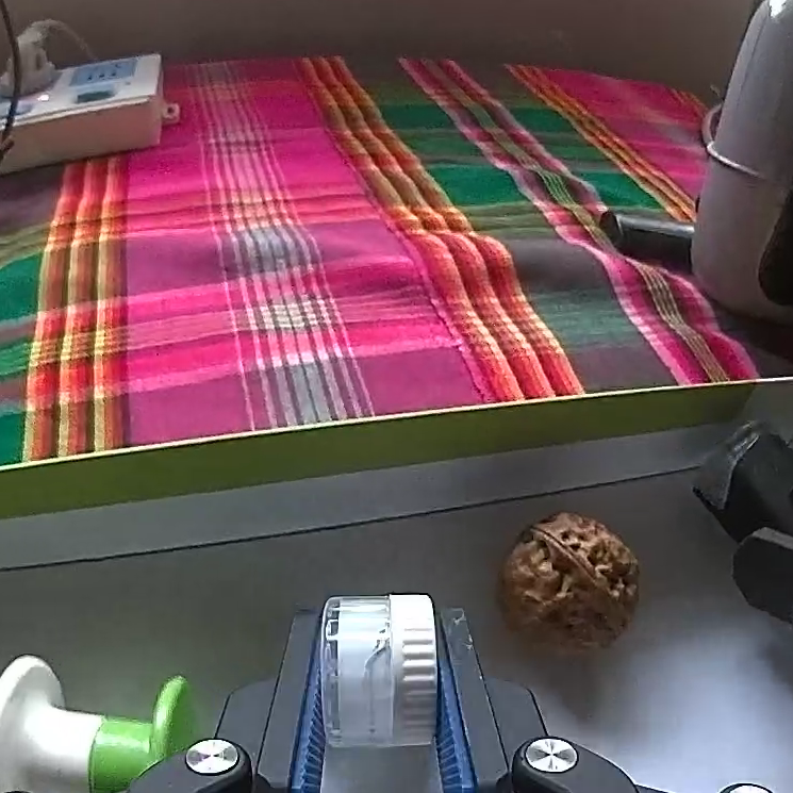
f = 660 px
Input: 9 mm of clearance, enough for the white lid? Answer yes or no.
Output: No.
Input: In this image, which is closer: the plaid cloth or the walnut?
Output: In this photo, of the plaid cloth and the walnut, the one closer to the camera is the walnut.
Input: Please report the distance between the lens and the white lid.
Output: Along the camera's viewing axis, the white lid is 99 mm out.
